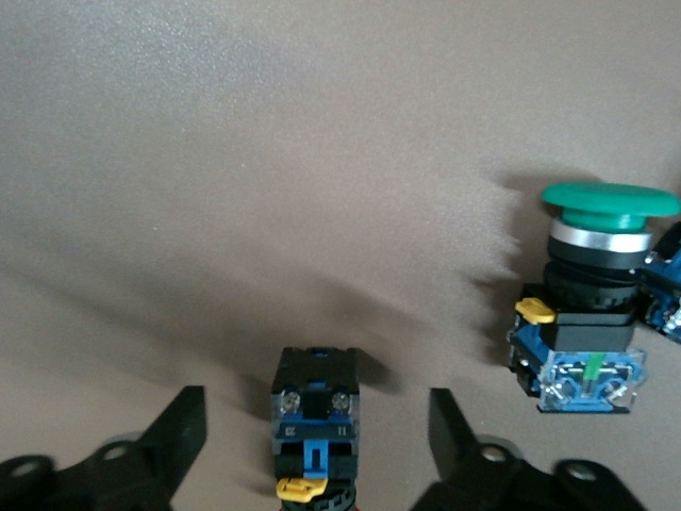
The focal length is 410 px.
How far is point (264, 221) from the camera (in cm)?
15.4
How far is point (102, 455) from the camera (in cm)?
10.5
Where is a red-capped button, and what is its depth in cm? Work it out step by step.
Position in the image: (315, 426)
Edge pixels: (272, 429), (359, 429)
Size in pixels = 359 − 272 = 87 px
Real size ≈ 2.9 cm
Depth = focal length × real size ÷ size in pixels = 410 × 2.9 ÷ 87 = 13.7 cm
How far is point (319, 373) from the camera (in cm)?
14.6
